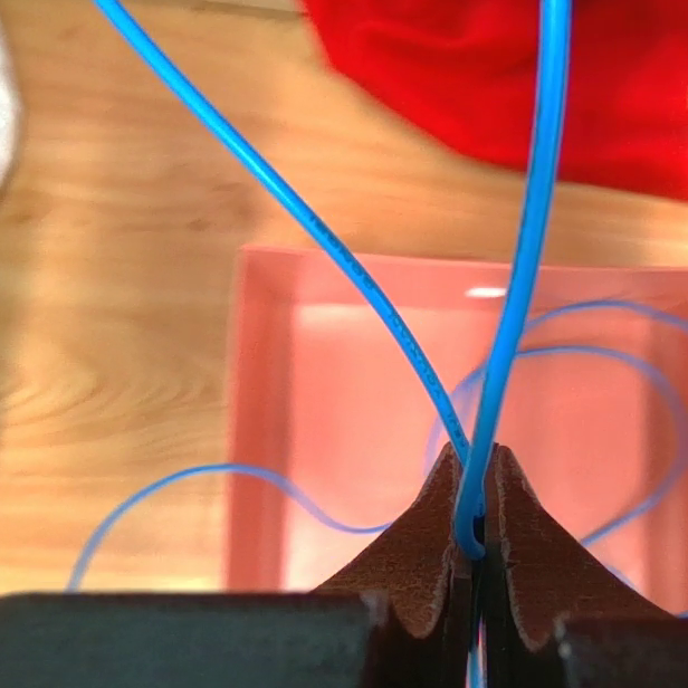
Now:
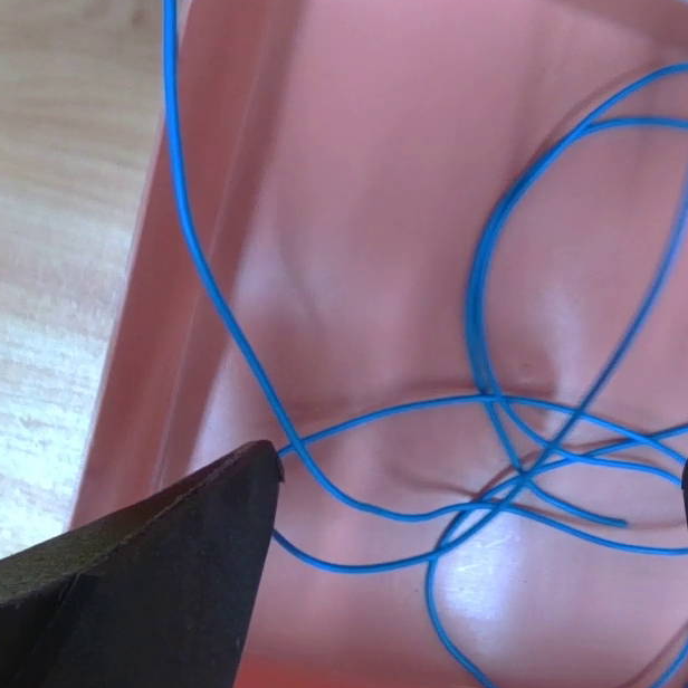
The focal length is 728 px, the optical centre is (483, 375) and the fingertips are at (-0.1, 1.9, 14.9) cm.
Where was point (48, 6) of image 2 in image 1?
[158, 399]
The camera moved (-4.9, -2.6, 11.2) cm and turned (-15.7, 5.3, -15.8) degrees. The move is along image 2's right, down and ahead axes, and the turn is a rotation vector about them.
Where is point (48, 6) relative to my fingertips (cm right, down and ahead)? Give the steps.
In image 1: (158, 399)
Lens distortion: small
Corrected for the turn = (158, 399) rotated by (15.7, -5.3, 15.8) degrees = (91, 85)
Parallax in y = 85 - 6 = 79 px
Pixels from centre = 85 - 375 = -290 px
Depth = (focal length * move down - pixels from centre * move ahead) / parallax = (728 * (-2.6) - (-290) * 11.2) / 79 = (-1892.8 - (-3248)) / 79 = 1355.2 / 79 = 17.2 cm
Right of the camera ~ -10.4 cm
Down from the camera ~ -8.9 cm
From the fingertips = (right, down, depth) - fingertips = (-10.4, -8.9, 17.2) - (-0.1, 1.9, 14.9) = (-10.3, -10.8, 2.3) cm
Would the fingertips close on that exact spot? no
